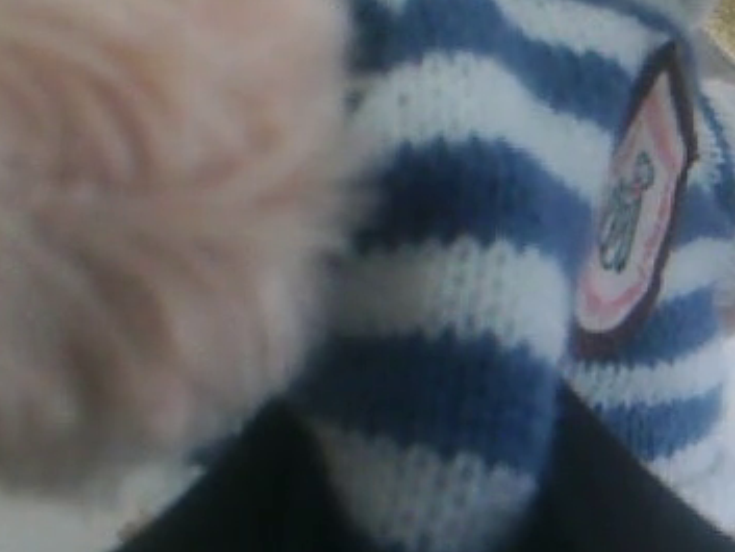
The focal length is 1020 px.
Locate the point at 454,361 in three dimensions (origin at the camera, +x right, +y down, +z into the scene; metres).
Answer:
(0.008, 0.007, 0.088)

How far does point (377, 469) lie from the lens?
90 mm

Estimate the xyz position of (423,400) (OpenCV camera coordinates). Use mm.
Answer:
(5, 11, 89)

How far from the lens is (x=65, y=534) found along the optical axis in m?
0.239

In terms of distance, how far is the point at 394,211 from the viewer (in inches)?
3.59

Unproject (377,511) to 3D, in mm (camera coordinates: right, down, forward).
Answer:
(1, 20, 90)

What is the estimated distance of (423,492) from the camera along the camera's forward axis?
0.291 ft

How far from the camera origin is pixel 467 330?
8.8 cm

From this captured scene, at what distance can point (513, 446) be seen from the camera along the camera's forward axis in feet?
0.287

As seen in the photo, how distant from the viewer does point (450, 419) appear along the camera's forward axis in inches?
3.47

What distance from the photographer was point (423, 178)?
9.0 centimetres

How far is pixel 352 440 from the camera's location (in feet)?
0.299
